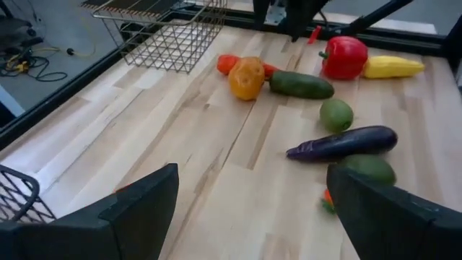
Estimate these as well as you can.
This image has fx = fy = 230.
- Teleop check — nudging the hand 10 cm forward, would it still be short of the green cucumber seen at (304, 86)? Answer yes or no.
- yes
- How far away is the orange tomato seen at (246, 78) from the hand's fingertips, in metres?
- approximately 0.335 m
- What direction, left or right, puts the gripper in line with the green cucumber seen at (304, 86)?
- right
